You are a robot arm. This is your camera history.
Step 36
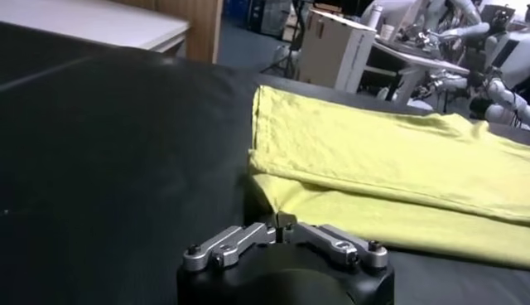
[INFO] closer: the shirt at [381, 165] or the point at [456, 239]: The point at [456, 239]
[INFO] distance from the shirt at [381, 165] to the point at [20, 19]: 79.5 centimeters
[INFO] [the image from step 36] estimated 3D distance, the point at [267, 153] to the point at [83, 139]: 19.2 centimeters
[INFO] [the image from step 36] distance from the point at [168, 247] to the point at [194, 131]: 17.1 centimeters
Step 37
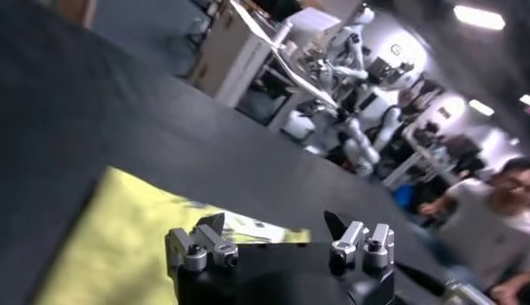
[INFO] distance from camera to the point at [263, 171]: 51.5 centimeters
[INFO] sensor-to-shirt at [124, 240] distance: 23.7 centimeters
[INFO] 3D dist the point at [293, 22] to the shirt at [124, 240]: 291.1 centimeters
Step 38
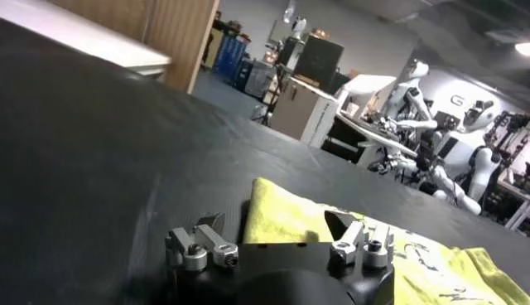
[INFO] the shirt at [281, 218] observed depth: 24.8 centimeters
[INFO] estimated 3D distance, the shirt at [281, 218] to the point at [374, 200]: 29.1 centimeters
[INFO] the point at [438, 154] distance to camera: 198.8 centimeters
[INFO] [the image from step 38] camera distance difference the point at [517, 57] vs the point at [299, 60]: 269.4 centimeters
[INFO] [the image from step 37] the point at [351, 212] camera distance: 61.3 centimeters
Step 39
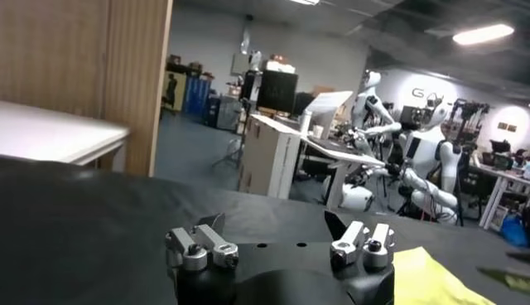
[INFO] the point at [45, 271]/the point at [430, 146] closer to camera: The point at [45, 271]
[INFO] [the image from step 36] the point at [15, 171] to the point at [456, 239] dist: 38.7 centimeters
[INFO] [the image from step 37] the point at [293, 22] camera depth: 275.5 centimeters
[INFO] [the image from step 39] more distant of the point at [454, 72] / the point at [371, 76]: The point at [454, 72]
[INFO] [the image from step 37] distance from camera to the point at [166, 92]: 51.4 centimeters
